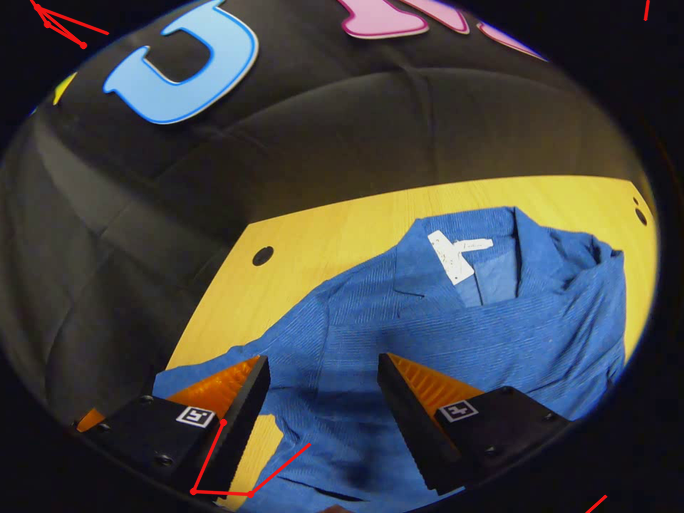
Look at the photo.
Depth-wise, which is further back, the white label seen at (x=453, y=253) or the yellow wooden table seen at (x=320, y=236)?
The yellow wooden table.
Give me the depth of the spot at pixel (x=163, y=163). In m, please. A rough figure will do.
0.37 meters.
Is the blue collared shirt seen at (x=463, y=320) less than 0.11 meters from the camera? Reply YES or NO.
NO.
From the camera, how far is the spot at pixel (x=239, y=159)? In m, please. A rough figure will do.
0.38 meters.
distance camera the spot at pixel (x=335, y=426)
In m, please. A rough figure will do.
0.17 meters.
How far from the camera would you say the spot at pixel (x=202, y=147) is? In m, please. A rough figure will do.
0.35 meters.
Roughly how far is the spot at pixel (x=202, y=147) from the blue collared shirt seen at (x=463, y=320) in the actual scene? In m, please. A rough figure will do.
0.54 meters.
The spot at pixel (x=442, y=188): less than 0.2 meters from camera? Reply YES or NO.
NO.
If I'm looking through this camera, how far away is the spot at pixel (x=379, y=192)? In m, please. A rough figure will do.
0.44 meters.
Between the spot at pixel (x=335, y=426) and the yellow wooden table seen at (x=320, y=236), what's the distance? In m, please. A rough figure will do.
0.35 meters.
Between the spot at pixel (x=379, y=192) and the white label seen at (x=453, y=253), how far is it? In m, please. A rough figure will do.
0.22 meters.
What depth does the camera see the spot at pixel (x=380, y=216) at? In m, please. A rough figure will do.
0.40 meters.
